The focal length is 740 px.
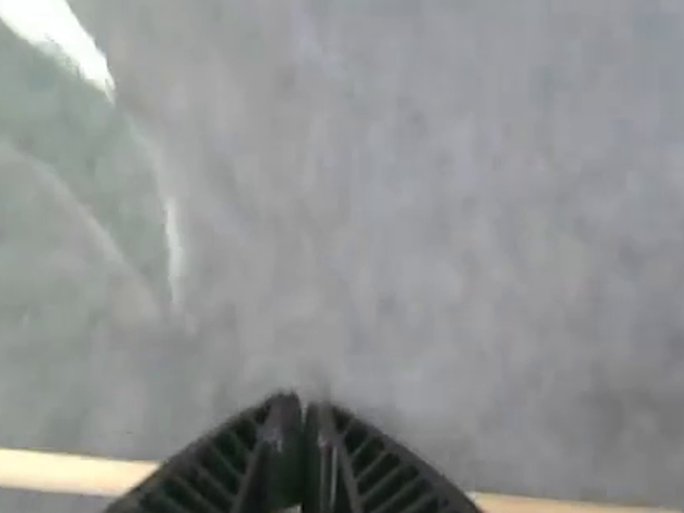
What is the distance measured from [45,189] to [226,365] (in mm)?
47

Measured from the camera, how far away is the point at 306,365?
138mm

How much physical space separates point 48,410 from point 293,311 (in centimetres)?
4.7

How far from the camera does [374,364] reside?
0.140m

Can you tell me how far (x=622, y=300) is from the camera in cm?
15.0

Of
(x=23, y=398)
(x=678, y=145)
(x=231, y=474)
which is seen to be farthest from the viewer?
(x=678, y=145)

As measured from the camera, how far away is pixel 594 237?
152mm

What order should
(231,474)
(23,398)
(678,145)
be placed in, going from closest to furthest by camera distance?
(231,474), (23,398), (678,145)

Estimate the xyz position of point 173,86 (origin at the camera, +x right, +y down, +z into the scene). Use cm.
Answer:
(-3.3, -3.3, 14.6)

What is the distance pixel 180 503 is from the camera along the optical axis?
0.103 metres

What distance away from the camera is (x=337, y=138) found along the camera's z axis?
149 millimetres

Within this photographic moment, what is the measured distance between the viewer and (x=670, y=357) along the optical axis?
14.9 centimetres

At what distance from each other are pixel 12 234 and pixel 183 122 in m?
0.038

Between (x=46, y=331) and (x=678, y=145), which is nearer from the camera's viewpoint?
(x=46, y=331)

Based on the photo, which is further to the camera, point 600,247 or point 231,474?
point 600,247

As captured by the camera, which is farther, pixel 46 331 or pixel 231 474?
pixel 46 331

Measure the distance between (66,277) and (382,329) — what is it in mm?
59

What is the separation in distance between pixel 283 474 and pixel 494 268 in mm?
60

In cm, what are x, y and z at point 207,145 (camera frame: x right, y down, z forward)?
(-2.6, -2.1, 14.5)

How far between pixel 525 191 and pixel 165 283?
74 mm

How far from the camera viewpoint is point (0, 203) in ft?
0.450

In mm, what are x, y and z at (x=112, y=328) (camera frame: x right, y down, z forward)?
(-42, 13, 135)

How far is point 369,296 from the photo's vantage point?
0.469ft
